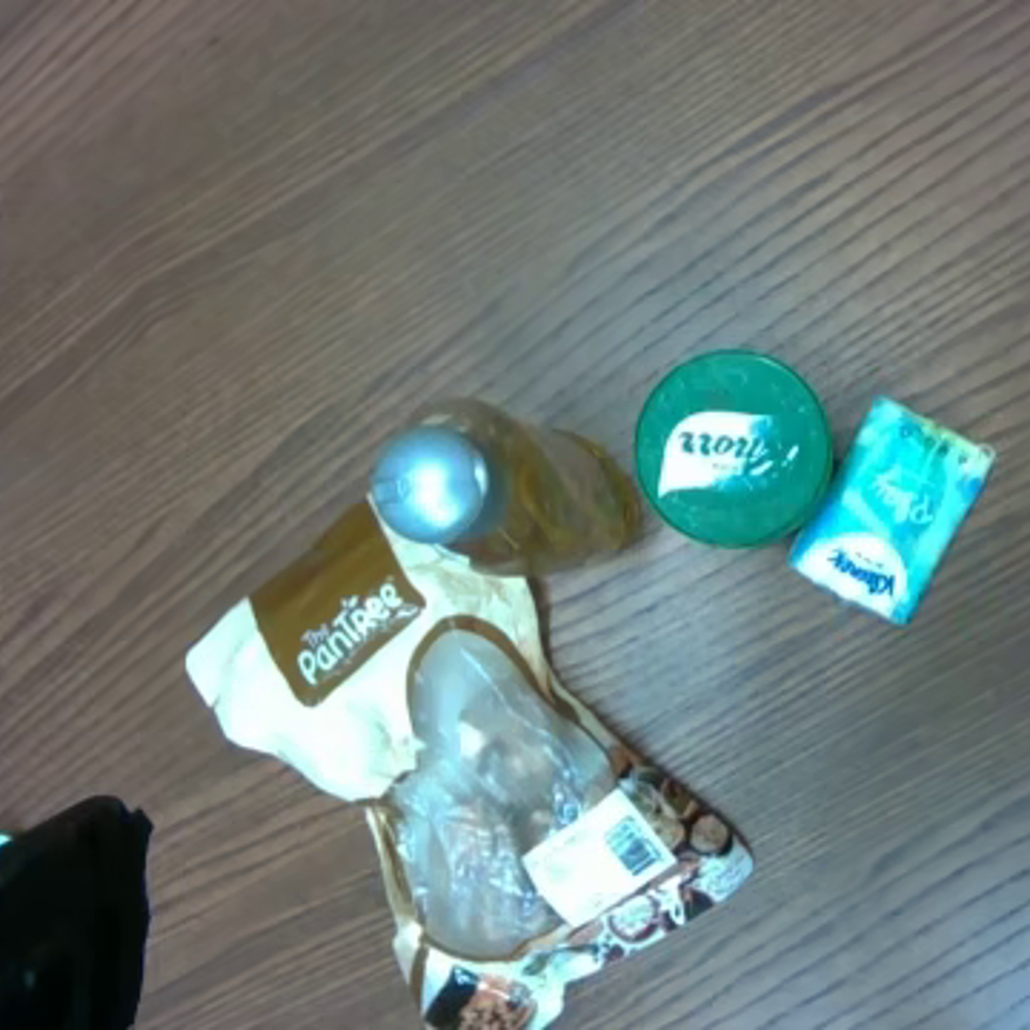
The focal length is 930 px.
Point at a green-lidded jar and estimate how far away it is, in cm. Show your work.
Location: (736, 447)
Edges: (636, 447), (831, 447)
Apparent span = 831 − 636 = 195 px
True span ≈ 6.3 cm
Depth = focal length × true span / apparent span = 930 × 6.3 / 195 = 30.0 cm
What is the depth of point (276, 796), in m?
0.424
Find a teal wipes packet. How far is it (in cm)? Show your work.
Location: (876, 539)
Edges: (844, 596), (938, 425)
Apparent span = √((938 − 844)² + (596 − 425)²) = 195 px
True span ≈ 7.3 cm
Depth = focal length × true span / apparent span = 930 × 7.3 / 195 = 34.8 cm
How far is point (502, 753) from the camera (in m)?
0.378
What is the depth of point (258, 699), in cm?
38.7
